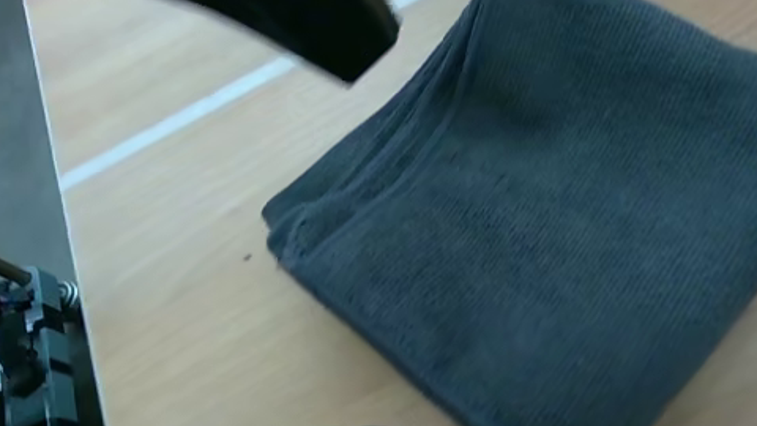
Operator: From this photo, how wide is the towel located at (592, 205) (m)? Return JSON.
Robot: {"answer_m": 0.170}
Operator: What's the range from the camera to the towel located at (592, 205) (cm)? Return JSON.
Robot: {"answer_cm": 24.2}
